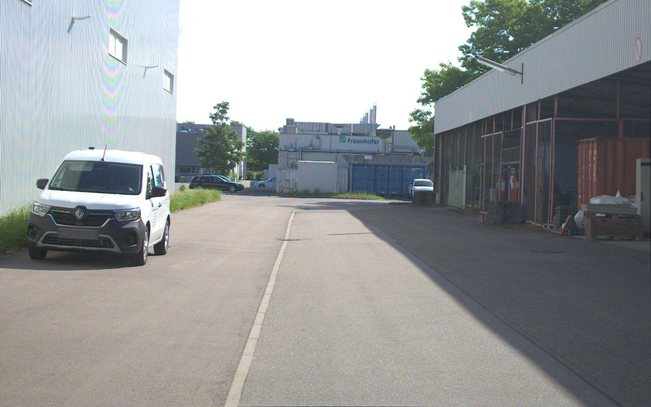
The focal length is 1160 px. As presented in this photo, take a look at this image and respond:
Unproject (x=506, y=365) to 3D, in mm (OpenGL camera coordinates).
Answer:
(1467, -1324, -9304)

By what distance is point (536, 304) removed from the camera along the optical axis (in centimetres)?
1399

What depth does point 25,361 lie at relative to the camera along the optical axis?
30.5 ft

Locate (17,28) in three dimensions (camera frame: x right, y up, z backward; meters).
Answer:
(-7.35, 4.07, -27.94)

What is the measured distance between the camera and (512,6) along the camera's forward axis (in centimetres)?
7029

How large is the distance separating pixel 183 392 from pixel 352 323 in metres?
4.19

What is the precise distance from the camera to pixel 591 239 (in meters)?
28.4

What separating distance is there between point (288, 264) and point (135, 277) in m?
4.60

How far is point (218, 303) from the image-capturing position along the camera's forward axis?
13.8 m

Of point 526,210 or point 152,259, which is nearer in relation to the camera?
point 152,259

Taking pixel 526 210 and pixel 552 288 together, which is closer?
pixel 552 288

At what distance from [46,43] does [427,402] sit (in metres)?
24.9

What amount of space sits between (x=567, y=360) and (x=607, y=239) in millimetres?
18200

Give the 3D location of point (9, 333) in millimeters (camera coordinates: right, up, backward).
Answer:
(-2850, -1211, -10543)

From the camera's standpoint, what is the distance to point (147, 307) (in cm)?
1306

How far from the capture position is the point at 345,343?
1083 cm

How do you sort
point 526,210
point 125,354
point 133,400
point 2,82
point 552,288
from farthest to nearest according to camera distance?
point 526,210 → point 2,82 → point 552,288 → point 125,354 → point 133,400

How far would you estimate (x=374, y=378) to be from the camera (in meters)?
8.96

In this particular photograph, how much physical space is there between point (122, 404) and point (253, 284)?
8598 mm

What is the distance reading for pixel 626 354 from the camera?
32.7 ft

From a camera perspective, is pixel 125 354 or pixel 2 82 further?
pixel 2 82

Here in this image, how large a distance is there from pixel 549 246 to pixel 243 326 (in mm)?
14759

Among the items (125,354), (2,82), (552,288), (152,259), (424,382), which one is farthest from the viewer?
(2,82)
